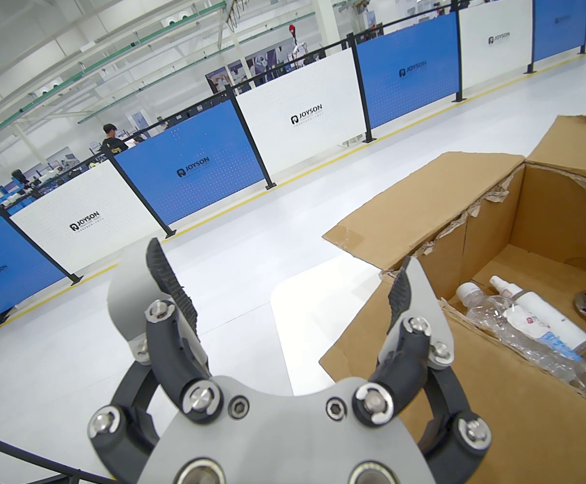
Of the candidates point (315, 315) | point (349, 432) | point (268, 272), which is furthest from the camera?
point (268, 272)

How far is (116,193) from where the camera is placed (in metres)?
2.514

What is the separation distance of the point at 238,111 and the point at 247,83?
12.64 inches

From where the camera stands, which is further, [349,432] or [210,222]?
[210,222]

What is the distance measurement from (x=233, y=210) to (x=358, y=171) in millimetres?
1455

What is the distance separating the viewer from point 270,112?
2.536 metres

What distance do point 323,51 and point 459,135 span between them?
1713 mm

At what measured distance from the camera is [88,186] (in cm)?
240.9

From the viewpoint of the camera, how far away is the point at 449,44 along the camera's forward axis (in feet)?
8.809

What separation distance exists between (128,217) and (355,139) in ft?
9.869

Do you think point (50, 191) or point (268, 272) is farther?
point (50, 191)

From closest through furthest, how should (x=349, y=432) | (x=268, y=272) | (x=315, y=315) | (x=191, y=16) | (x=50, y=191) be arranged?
(x=349, y=432) < (x=315, y=315) < (x=268, y=272) < (x=50, y=191) < (x=191, y=16)

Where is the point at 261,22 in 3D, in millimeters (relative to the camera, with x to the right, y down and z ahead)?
(-1042, -7294, 7390)

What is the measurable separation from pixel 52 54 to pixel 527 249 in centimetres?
1088.2

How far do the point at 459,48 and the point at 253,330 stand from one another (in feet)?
13.011

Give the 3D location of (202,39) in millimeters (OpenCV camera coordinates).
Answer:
(-2974, -6669, 7275)

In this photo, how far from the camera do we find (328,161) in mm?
2884

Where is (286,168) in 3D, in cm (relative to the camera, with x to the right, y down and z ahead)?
(-8.2, -92.6, 293.8)

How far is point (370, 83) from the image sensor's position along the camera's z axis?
8.786 ft

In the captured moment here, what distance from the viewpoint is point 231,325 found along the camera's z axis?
1.399 m

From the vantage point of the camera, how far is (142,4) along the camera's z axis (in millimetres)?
5953

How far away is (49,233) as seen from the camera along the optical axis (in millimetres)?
2508

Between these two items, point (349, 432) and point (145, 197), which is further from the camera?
point (145, 197)
